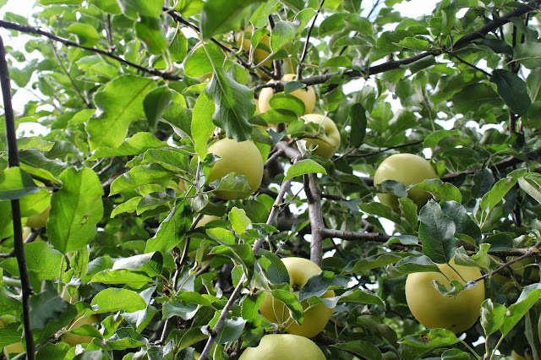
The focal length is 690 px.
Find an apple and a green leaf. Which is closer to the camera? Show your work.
Apple: at (297, 284), depth ≈ 66.4 cm
Green leaf: at (75, 210), depth ≈ 52.3 cm
Depths: 52.3 < 66.4
Closer: green leaf
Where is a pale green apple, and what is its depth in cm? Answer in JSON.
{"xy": [406, 176], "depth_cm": 83.5}
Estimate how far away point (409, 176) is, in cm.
83.4
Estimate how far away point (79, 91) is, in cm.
114.3
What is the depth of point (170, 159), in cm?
63.8
